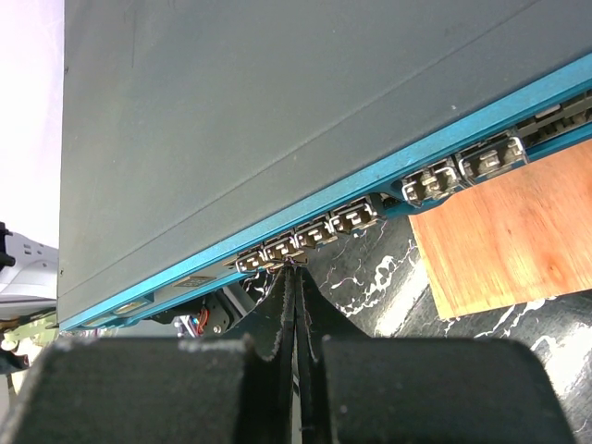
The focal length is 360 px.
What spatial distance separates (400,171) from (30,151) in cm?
78.6

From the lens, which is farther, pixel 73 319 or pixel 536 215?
pixel 536 215

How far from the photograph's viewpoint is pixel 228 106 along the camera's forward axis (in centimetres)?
13.4

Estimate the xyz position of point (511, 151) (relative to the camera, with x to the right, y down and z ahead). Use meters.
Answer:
(0.050, -0.017, 0.084)

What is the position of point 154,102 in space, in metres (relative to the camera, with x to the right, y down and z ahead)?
(-0.069, -0.059, 0.171)

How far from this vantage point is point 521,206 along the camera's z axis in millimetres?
337

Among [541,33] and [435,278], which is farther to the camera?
[435,278]

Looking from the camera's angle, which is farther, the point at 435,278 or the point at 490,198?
the point at 435,278

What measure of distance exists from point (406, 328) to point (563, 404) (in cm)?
15.4

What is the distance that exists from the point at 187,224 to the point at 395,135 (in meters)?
0.087

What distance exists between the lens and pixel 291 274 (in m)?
0.131

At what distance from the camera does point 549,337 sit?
32.3 centimetres

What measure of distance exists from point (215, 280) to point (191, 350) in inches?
5.44

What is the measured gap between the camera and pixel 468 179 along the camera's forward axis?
87 millimetres

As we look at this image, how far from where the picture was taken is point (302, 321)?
87mm

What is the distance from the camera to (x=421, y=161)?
0.086 m

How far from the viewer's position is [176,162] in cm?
15.2
